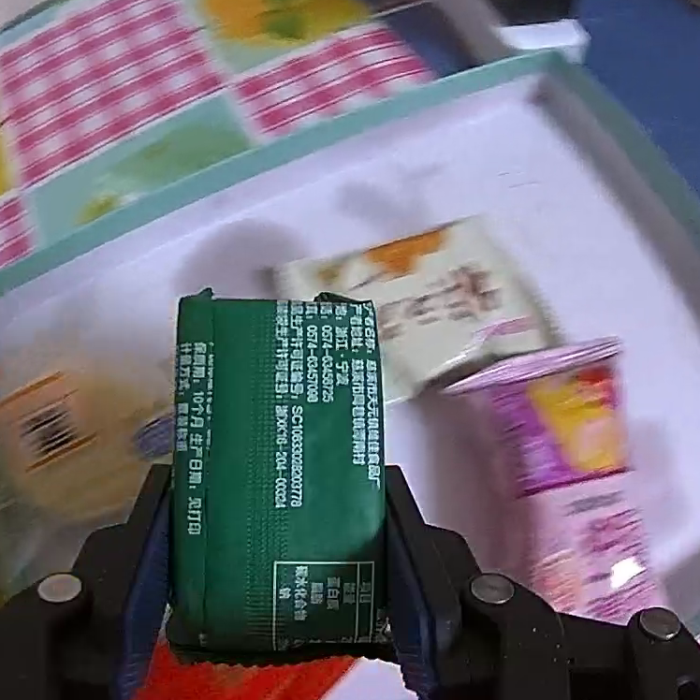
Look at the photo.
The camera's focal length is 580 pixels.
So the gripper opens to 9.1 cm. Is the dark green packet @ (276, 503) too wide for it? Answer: No.
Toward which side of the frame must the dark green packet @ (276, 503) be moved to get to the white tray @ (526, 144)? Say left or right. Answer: Right.
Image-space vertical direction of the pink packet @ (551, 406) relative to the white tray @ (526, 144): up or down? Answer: Down.
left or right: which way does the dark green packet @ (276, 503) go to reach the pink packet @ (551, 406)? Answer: Right.
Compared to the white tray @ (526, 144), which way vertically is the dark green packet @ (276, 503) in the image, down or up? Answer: Down.
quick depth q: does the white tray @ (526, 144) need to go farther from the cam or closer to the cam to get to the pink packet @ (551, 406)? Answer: Closer.
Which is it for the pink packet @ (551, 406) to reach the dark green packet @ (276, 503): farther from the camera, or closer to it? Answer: Closer.
